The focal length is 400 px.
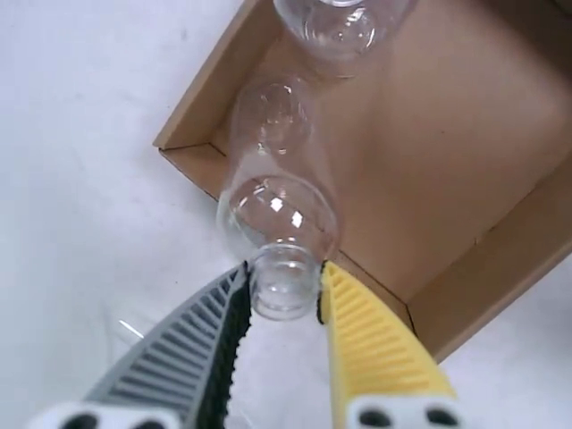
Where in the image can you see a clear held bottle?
(277, 215)

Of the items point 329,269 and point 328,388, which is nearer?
point 329,269

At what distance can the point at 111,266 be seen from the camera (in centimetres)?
24.9

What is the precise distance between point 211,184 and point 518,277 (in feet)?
0.465

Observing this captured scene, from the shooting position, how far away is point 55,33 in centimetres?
22.7

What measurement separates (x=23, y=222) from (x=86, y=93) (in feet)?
0.300

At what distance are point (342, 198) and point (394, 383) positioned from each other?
14.4 centimetres

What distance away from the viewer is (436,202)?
214 millimetres

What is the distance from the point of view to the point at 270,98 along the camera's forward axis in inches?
7.89

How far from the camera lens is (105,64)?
22.6 cm

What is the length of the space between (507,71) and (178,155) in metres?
0.166

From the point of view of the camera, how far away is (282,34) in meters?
0.208

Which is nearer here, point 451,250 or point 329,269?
point 329,269

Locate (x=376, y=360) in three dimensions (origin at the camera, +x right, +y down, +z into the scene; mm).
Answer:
(20, 33, 91)

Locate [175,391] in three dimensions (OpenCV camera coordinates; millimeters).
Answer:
(-22, 35, 81)

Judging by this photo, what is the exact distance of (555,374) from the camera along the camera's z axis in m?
0.225

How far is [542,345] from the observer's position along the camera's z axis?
223 millimetres
